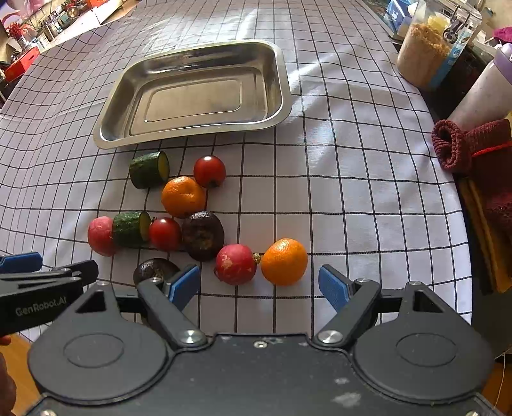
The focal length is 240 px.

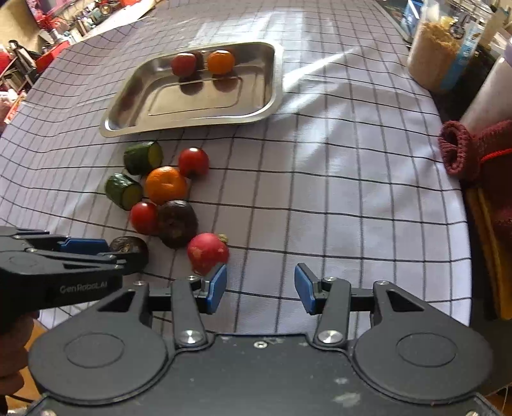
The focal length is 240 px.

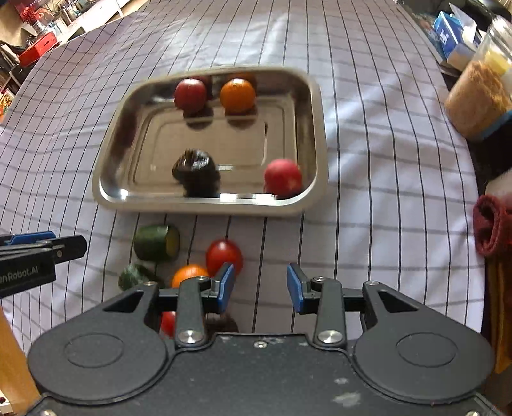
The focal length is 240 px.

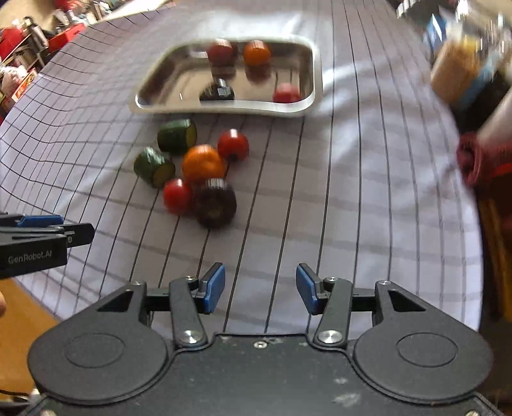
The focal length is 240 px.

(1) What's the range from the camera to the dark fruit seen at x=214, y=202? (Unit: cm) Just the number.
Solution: 21.1
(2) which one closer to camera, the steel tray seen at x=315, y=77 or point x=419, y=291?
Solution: point x=419, y=291
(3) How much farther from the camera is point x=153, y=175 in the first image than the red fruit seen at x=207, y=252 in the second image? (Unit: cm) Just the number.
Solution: 3.9
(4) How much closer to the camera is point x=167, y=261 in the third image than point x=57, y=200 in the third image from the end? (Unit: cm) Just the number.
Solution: 6.0
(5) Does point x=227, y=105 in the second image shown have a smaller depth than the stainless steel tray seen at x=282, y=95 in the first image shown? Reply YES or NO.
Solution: NO.
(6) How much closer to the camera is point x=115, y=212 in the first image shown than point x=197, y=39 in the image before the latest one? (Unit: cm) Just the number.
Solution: 8.9
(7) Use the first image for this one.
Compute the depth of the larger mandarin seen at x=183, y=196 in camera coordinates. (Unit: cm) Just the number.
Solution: 21.3
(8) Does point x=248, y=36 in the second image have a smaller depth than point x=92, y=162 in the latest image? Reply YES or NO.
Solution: NO.
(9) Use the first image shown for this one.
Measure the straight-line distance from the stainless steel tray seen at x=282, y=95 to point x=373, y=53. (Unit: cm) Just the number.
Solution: 25.8
